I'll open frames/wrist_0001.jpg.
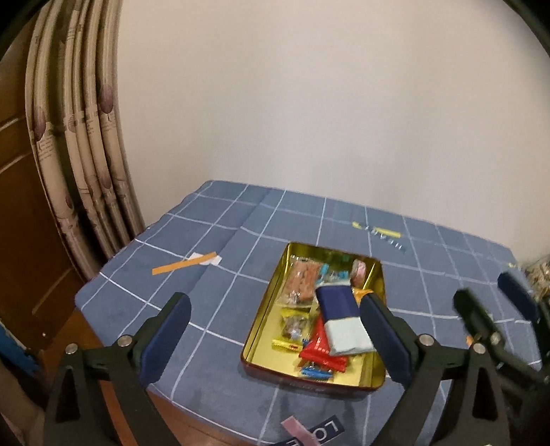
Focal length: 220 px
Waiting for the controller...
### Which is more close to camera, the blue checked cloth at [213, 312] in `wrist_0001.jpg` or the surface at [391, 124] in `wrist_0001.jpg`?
blue checked cloth at [213, 312] in `wrist_0001.jpg`

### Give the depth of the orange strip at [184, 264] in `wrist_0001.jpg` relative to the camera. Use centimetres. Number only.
39.4

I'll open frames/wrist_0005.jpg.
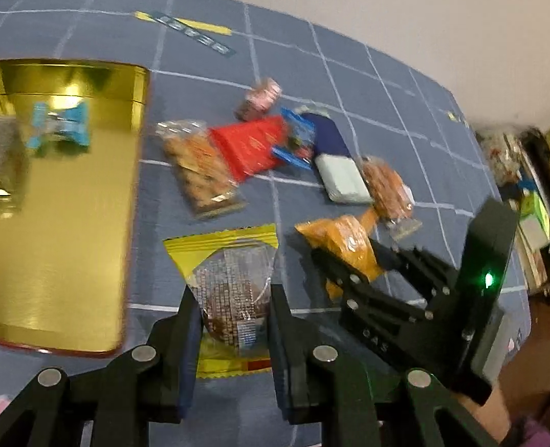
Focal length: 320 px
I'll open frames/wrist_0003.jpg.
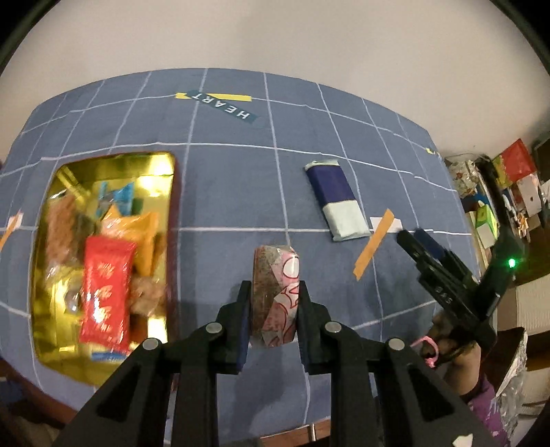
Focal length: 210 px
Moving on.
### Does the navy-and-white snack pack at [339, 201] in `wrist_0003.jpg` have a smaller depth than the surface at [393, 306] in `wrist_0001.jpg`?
Yes.

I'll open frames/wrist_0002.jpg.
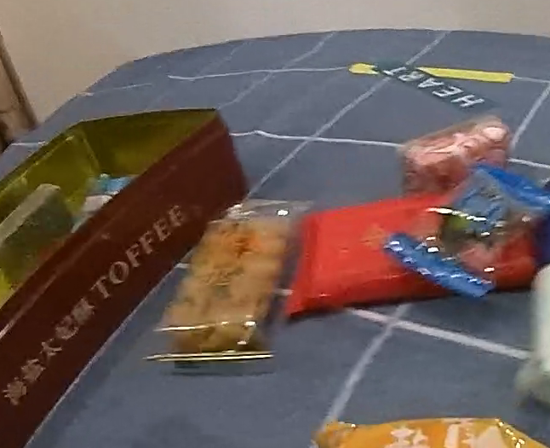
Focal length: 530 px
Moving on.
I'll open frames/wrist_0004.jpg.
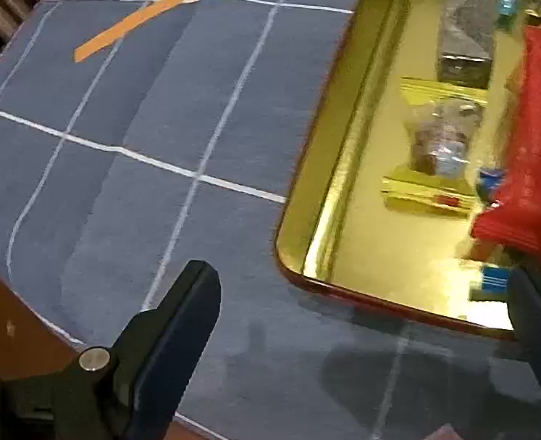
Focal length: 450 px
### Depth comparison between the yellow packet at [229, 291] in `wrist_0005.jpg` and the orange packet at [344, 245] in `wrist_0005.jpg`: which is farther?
orange packet

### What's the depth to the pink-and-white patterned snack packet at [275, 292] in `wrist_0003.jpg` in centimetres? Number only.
9.3

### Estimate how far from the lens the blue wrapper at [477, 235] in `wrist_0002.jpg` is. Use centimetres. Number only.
16.8

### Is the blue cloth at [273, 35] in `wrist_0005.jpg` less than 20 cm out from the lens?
No.

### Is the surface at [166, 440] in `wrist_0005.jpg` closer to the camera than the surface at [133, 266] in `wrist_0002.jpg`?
Yes.

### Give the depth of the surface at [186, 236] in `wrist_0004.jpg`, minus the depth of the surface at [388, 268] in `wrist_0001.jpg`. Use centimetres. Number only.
-17.2

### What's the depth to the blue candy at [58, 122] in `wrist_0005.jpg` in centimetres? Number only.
20.5

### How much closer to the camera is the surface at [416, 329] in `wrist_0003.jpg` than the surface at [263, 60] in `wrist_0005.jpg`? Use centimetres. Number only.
13.8

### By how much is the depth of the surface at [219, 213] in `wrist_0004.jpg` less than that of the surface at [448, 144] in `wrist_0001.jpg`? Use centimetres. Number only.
20.3

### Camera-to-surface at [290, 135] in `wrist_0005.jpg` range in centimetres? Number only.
29.4

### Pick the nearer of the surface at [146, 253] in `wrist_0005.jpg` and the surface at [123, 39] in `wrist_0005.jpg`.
surface at [146, 253] in `wrist_0005.jpg`

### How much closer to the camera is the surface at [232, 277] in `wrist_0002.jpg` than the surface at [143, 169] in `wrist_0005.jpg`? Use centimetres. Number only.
4.1

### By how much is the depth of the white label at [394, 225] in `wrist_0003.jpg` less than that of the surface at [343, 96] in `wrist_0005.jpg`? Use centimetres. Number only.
12.1

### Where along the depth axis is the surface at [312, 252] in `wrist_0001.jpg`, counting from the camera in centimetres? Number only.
38.8

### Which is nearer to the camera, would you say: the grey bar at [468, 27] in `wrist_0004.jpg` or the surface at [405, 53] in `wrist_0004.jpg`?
grey bar at [468, 27] in `wrist_0004.jpg`

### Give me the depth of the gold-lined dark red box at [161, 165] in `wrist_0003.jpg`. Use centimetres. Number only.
20.7

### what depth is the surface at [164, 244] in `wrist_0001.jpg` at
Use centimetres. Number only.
43.9

